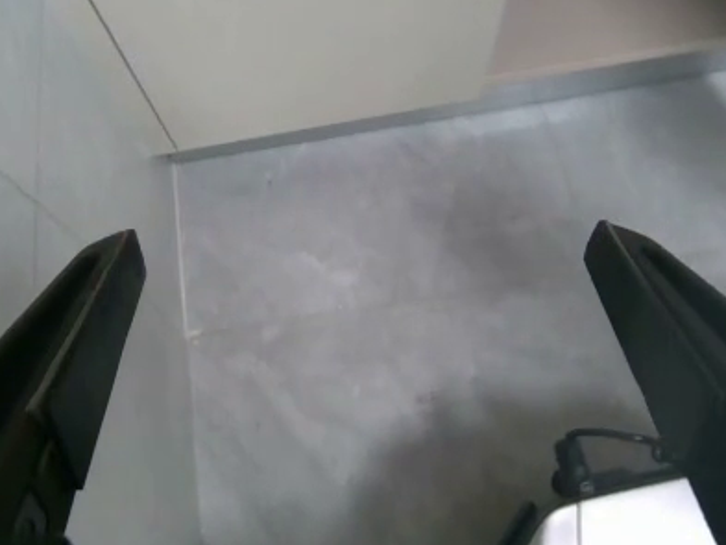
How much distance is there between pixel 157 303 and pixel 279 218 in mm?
216

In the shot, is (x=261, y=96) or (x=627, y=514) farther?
(x=261, y=96)

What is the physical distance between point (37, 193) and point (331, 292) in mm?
421

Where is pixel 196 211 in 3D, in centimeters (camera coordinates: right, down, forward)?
(-23.2, -8.4, 82.5)

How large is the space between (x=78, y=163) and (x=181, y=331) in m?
0.311

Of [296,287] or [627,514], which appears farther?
[296,287]

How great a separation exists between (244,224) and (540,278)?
39.8cm

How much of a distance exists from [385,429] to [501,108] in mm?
480

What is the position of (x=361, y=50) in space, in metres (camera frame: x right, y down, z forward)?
(-0.004, -0.235, 0.643)

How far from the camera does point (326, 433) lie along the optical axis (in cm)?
74.0

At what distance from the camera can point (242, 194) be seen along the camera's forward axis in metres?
0.834

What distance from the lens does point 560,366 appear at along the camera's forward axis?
0.769 metres

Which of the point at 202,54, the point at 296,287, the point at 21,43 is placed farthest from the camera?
the point at 296,287

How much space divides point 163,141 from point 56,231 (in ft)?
0.956

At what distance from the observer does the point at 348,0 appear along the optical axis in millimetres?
574

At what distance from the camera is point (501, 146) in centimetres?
86.5

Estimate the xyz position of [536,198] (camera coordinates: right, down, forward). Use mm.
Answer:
(232, -100, 840)

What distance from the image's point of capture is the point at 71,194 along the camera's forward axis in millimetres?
490

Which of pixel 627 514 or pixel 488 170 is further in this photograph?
pixel 488 170

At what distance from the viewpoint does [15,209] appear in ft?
1.320

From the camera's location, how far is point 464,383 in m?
0.761

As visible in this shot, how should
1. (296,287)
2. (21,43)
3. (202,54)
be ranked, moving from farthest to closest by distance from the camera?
(296,287)
(202,54)
(21,43)

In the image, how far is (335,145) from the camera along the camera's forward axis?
863mm
